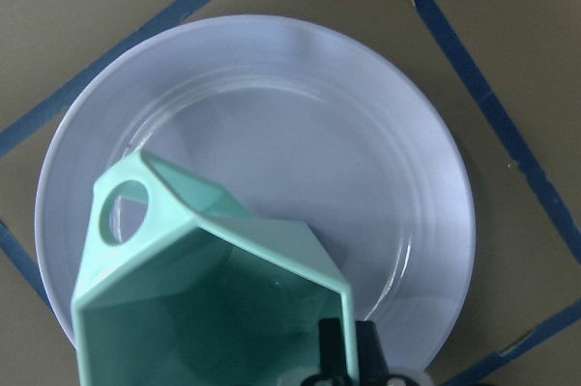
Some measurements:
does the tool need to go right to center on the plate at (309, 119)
No.
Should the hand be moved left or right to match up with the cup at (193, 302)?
left
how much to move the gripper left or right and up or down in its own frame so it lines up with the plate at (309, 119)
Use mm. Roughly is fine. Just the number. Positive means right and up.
-13, 85
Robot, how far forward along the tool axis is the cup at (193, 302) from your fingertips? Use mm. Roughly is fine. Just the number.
56
